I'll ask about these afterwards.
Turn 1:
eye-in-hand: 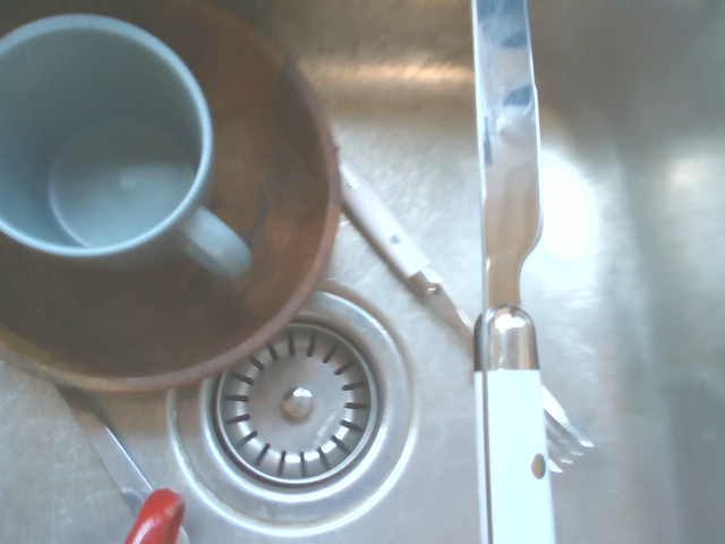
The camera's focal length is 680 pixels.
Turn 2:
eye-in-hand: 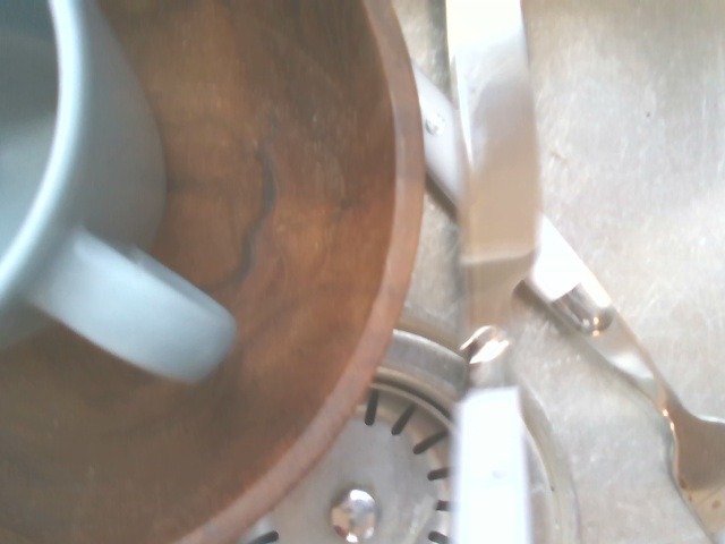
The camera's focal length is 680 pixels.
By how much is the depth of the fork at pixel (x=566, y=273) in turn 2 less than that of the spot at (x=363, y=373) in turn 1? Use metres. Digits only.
0.165
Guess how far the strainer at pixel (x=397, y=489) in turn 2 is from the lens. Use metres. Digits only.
0.207
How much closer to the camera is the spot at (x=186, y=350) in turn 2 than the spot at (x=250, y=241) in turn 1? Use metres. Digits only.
0.218
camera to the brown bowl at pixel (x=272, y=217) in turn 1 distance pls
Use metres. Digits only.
0.331
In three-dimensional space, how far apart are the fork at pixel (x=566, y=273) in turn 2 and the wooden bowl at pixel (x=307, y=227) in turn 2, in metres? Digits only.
0.069
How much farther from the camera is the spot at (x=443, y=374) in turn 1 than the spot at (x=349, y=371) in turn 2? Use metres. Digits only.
0.203
